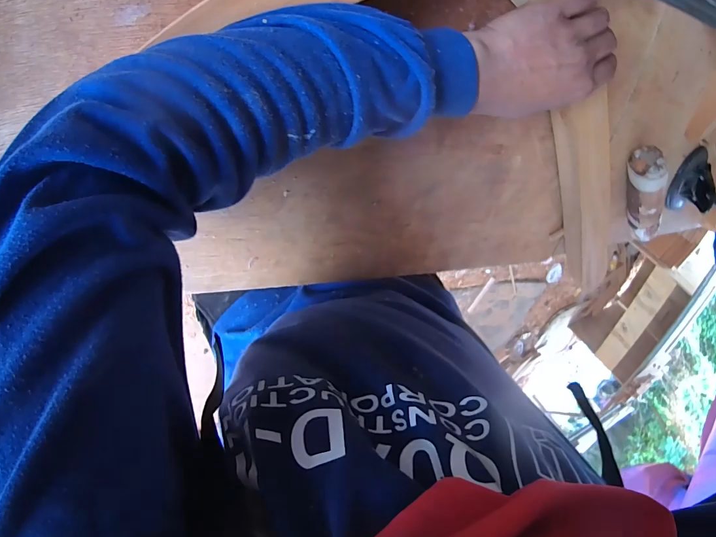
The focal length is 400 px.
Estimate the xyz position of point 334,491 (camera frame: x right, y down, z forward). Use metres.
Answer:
(-0.013, 0.099, 0.160)

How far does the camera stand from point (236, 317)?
0.49 metres

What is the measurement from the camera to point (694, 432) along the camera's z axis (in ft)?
12.50

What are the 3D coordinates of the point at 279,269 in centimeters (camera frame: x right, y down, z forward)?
(-7.6, 0.1, 38.2)

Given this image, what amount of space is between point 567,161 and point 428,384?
0.921ft

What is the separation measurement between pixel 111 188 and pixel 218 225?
0.19 meters

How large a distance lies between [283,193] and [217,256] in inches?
3.36

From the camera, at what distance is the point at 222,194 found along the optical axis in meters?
0.19

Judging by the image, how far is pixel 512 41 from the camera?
22.5 centimetres

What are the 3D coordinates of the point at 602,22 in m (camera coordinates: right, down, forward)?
(0.181, -0.186, 0.221)

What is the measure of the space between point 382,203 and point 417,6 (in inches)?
7.12

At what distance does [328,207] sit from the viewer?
0.35m

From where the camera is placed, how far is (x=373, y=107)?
0.672 feet

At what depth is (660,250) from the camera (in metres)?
2.04

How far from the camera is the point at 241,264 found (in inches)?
14.33

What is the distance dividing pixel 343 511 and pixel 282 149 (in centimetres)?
17.3

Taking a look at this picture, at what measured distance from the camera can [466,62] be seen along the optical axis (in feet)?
0.72
